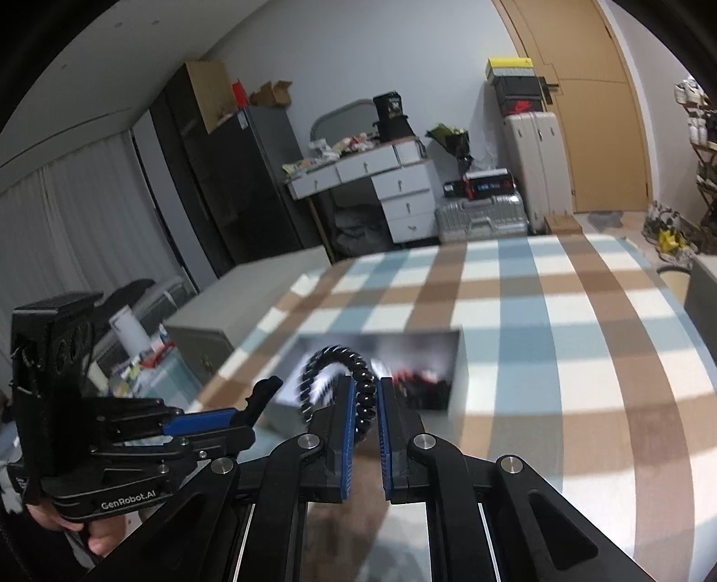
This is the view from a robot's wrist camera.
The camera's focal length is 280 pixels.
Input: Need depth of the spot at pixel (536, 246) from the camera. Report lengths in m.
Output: 0.445
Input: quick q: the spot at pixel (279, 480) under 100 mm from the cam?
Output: yes
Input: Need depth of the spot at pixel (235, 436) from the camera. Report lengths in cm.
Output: 14.6
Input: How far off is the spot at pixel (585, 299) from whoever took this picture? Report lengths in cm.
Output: 27.7
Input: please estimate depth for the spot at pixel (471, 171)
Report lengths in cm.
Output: 145.1
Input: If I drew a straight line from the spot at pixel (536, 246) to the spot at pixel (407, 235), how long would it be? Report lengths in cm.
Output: 134.2
